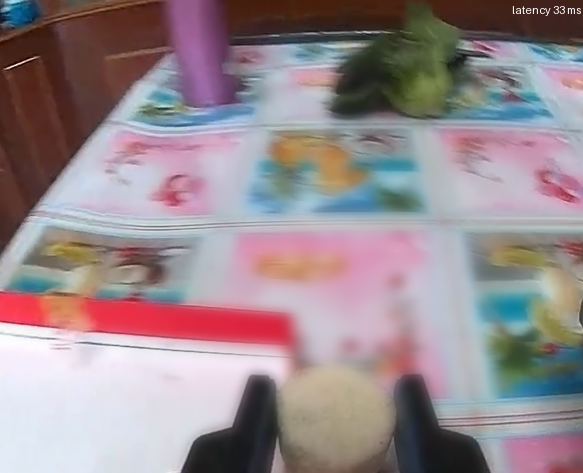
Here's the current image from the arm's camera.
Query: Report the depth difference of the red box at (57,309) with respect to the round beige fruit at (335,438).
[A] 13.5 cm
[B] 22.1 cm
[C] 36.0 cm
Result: A
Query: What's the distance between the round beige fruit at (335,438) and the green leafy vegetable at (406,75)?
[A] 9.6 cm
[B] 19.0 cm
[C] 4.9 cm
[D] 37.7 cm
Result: D
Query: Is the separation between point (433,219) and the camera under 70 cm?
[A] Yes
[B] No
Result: A
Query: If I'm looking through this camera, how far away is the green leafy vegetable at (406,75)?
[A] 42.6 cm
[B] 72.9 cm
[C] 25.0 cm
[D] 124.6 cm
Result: A
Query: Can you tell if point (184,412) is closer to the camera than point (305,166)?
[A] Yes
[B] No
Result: A
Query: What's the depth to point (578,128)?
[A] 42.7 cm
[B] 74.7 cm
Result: A
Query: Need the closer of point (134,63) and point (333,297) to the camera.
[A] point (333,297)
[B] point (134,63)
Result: A
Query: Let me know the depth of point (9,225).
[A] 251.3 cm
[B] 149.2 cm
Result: B
